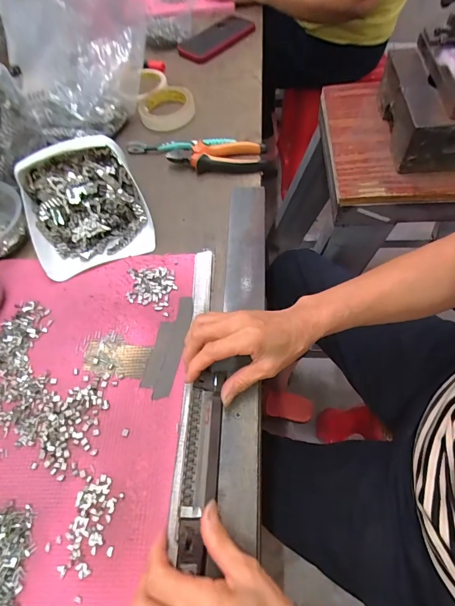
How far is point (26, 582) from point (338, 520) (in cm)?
38.3

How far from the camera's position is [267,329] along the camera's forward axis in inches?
13.17

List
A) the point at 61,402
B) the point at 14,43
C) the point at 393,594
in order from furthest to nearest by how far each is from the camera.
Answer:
1. the point at 14,43
2. the point at 393,594
3. the point at 61,402

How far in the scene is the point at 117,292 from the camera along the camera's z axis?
0.436 meters

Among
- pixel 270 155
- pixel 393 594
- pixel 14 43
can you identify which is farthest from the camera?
pixel 270 155

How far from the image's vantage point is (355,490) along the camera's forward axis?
0.485 metres

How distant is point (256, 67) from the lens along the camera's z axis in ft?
2.235

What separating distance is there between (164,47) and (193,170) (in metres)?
0.405

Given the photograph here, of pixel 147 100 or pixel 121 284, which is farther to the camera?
pixel 147 100

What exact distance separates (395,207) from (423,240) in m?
0.655

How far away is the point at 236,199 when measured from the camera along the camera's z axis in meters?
0.492

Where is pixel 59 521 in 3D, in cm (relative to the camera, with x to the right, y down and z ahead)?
(-15.4, 20.1, 31.9)

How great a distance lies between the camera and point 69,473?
1.107 feet

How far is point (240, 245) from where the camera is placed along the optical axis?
1.510ft

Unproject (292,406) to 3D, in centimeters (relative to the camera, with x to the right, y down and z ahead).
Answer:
(19.5, 30.7, 103.2)

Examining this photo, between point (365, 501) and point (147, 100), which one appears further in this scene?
point (147, 100)

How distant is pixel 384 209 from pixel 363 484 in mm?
412

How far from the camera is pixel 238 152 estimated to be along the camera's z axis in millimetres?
551

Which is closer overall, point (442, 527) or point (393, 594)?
point (442, 527)

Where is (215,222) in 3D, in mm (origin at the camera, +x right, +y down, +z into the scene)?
(-17, -114, 491)

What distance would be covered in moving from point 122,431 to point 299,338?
0.202 metres

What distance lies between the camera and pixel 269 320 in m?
0.346

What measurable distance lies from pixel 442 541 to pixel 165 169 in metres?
0.593
